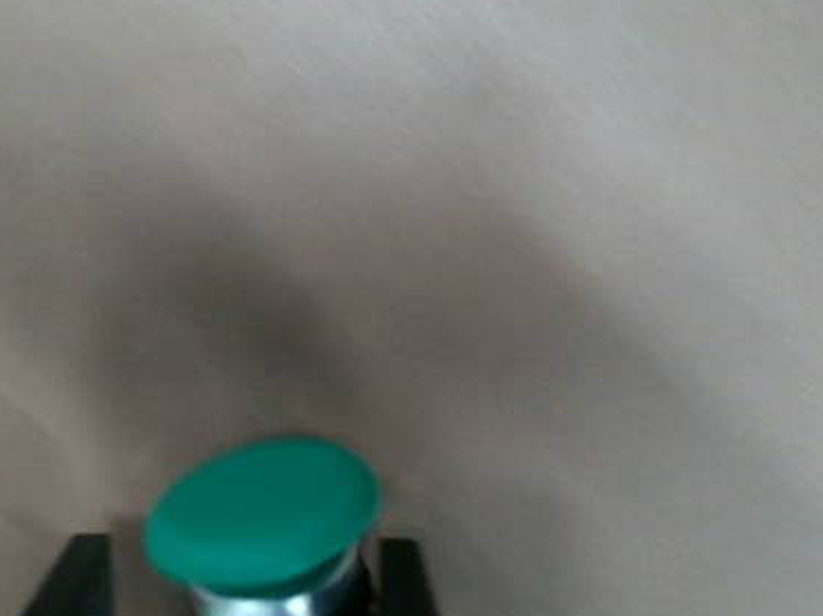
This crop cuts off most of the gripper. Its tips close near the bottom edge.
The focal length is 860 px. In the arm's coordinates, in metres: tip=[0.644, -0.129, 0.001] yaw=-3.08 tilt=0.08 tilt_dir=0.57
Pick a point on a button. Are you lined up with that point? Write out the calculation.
Button: at (261, 517)
Where the gripper would land: (249, 587)
Error right in the picture ≈ 0.004 m
Error up in the picture ≈ 0.024 m
Picture right, in the arm's axes = (cos(yaw), sin(yaw)) = (cos(-3.08), sin(-3.08)) = (-0.998, -0.062)
Picture up, in the arm's axes = (-sin(yaw), cos(yaw)) = (0.062, -0.998)
Move = error right * picture right + error up * picture up = 0.004 * (-0.998, -0.062) + 0.024 * (0.062, -0.998) = (-0.003, -0.024) m
New position = tip + move = (0.644, -0.129) + (-0.003, -0.024) = (0.641, -0.153) m
Length of the move = sqrt((-0.003)^2 + (-0.024)^2) = 0.024 m
Lined up (within 0.02 m)? 0.024 >= 0.02, so no
